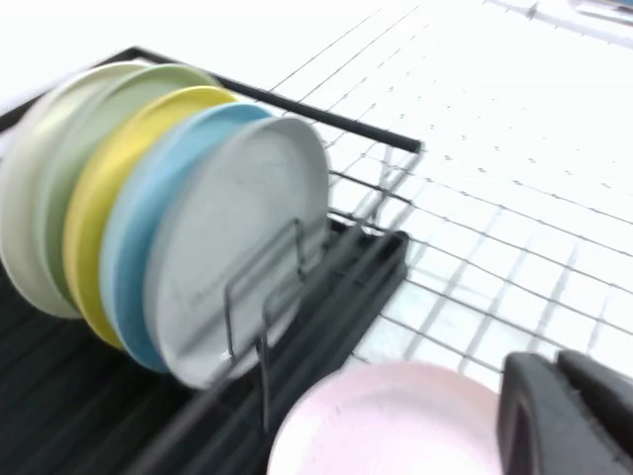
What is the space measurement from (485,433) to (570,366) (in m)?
0.345

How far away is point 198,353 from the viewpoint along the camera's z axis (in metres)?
0.409

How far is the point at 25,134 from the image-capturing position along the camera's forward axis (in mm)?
372

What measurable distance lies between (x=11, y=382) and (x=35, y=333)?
1.74 inches

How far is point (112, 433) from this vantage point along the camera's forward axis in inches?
15.91

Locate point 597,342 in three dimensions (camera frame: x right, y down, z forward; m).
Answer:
(0.232, 0.083, 0.506)

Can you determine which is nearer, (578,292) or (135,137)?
(135,137)

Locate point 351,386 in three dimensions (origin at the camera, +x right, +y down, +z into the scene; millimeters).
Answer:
(24, 106, 447)

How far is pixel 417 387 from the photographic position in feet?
1.487

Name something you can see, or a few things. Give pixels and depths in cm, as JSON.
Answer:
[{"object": "pink plate", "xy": [386, 421], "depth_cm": 43.4}]

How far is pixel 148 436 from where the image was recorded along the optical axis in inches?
15.90

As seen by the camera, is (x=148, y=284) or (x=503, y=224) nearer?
(x=148, y=284)

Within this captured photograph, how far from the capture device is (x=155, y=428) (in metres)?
0.409

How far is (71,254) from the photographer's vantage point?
0.360 metres

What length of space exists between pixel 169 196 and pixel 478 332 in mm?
285

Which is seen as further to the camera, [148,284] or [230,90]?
[230,90]

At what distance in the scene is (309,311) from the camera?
19.45 inches

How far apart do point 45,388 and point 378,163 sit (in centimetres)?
40.9
